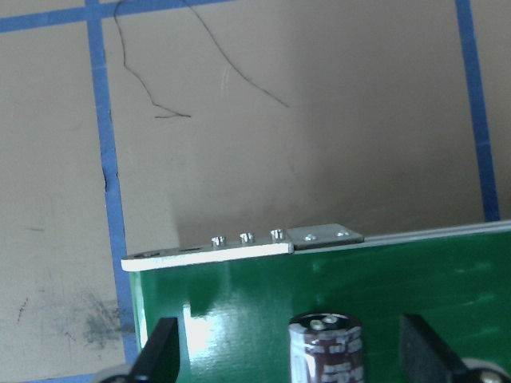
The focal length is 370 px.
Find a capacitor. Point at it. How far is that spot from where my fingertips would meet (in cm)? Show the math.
Where the fingertips would meet: pixel (286, 325), depth ≈ 16.0 cm
Capacitor: pixel (326, 349), depth ≈ 16.1 cm
Ahead = object depth − fingertip depth = 16.1 − 16.0 = 0.1 cm
Right of the fingertips ≈ 1.8 cm
Down from the fingertips ≈ 1.1 cm
Straight-line distance = √(ahead² + right² + down²) = √(0.1² + 1.8² + 1.1²) = 2.1 cm
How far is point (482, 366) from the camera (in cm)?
17.2
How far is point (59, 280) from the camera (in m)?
0.244
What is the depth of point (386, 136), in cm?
24.1
